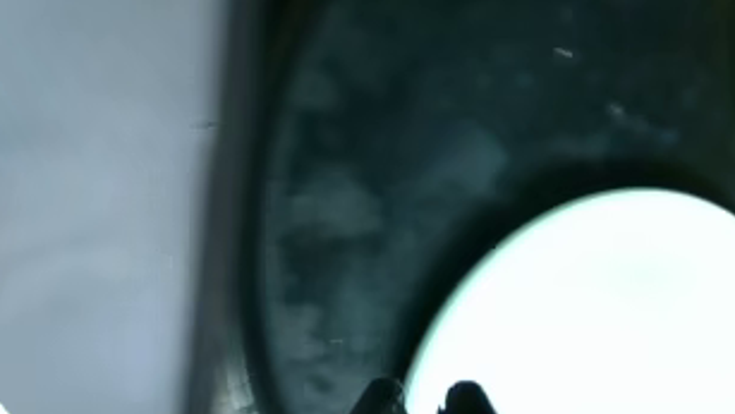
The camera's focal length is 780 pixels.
- What's the range from the camera to the round black tray located at 420,72? Round it.
- 27 cm.
- What's the range from the camera to the spot at pixel 187,285? Round it.
- 26 cm.
- What's the range from the camera to the spot at pixel 326,192? Round it.
- 27 cm.
- What's the range from the camera to the pale mint plate located at 659,360? Round it.
- 32 cm.
- What's the range from the camera to the spot at pixel 120,240? Round it.
- 25 cm.
- What's the range from the camera to the rectangular black tray located at 84,192? Round it.
- 25 cm.
- I'd like the distance from the camera to the spot at pixel 278,128. Round it.
- 26 cm.
